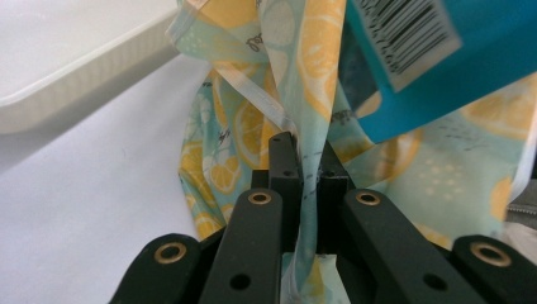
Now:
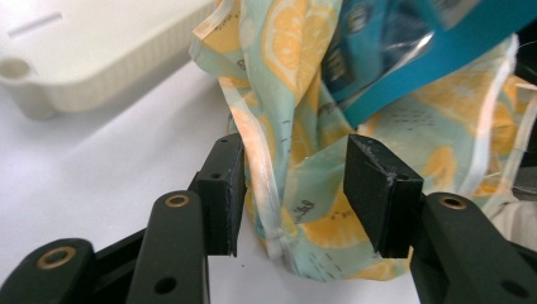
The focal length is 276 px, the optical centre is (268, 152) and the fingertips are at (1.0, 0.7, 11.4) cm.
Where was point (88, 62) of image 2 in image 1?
[19, 80]
